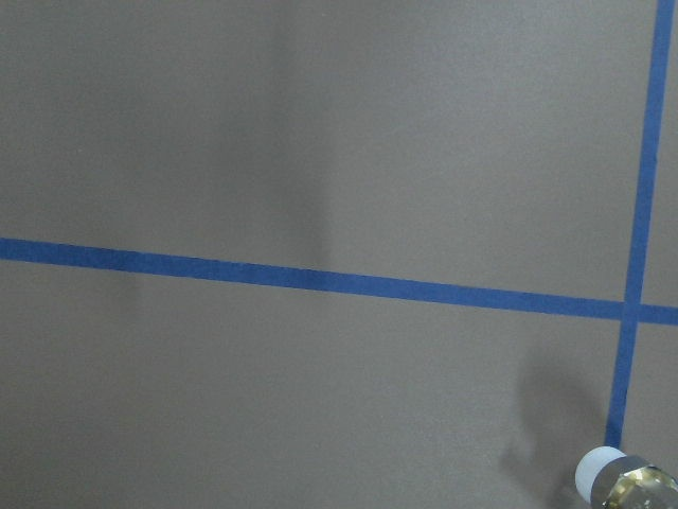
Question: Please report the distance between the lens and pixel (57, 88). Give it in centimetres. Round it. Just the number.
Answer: 24

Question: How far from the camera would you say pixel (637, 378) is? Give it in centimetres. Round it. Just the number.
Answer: 29

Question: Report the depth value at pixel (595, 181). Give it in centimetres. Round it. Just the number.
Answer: 28

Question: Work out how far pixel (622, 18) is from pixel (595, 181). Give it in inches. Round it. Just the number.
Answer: 3

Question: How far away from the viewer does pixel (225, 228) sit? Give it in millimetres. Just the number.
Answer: 255

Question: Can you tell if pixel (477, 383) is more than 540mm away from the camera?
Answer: no

